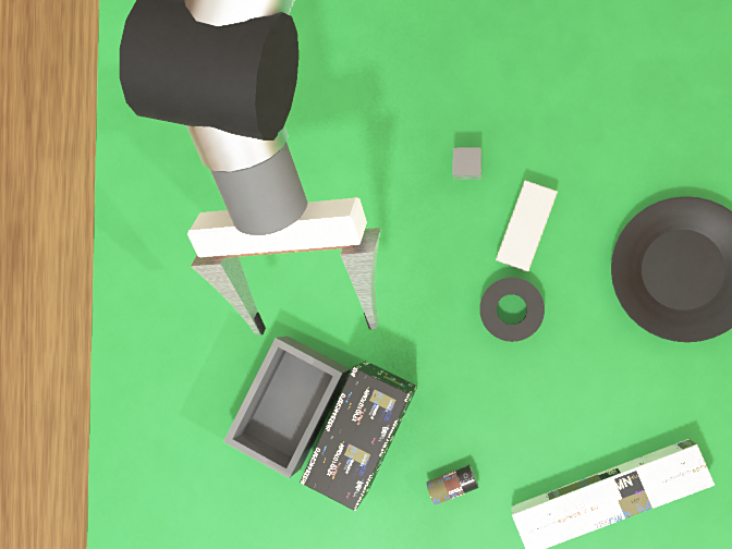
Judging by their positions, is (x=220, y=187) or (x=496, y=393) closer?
(x=220, y=187)

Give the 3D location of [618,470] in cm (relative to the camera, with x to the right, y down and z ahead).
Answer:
(25.8, 20.0, 81.0)

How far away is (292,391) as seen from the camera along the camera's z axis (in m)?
0.89

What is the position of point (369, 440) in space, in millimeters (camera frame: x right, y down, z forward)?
(4, 164, 792)

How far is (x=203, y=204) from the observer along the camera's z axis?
91.3 centimetres

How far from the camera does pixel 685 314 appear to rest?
816mm

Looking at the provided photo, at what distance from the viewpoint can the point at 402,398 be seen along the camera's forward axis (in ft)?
2.58

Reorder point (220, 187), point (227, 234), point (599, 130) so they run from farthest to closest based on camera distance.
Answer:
1. point (599, 130)
2. point (227, 234)
3. point (220, 187)

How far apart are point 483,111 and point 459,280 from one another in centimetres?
18.5

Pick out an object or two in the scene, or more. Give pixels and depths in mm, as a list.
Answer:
- battery (452, 485): 830 mm
- block (526, 226): 831 mm
- box (611, 496): 793 mm
- cube (467, 163): 836 mm

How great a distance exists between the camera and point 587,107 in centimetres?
84.6

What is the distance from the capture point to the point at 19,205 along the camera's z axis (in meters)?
1.67

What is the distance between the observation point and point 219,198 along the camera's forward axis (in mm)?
910

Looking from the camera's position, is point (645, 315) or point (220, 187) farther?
point (645, 315)

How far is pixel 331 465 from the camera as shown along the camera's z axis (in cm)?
79.7

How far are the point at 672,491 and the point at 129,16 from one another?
65.2 centimetres

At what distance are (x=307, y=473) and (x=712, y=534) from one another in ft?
1.38

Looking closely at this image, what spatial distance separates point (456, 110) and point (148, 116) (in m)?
0.37
